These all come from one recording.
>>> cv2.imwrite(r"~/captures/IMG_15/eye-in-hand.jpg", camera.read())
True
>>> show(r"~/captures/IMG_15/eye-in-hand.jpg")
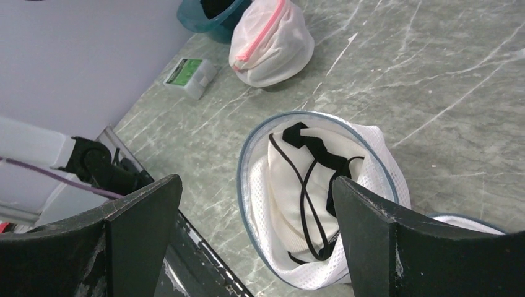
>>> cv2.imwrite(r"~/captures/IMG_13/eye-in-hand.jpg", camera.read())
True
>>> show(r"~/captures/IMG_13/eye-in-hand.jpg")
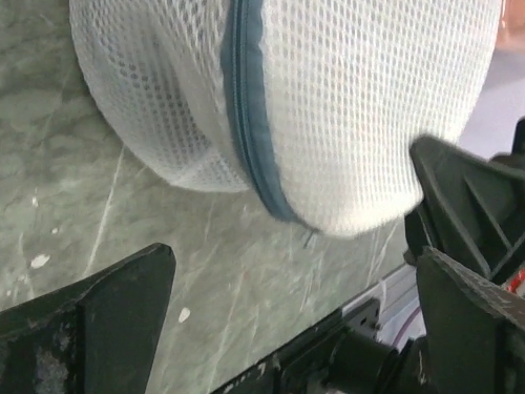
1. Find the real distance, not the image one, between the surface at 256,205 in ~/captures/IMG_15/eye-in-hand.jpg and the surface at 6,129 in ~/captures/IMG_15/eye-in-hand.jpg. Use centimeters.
38.1 centimetres
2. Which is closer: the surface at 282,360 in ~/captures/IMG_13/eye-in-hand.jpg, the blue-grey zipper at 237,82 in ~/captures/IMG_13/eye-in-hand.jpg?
the blue-grey zipper at 237,82 in ~/captures/IMG_13/eye-in-hand.jpg
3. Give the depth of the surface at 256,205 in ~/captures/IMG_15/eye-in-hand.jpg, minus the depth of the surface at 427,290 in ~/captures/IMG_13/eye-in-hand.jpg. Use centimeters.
14.5 centimetres
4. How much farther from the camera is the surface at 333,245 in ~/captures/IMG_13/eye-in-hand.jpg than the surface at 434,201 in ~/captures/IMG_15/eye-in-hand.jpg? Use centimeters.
15.9 centimetres
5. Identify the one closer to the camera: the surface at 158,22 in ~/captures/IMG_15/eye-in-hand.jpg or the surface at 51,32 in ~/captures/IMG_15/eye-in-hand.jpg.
the surface at 51,32 in ~/captures/IMG_15/eye-in-hand.jpg
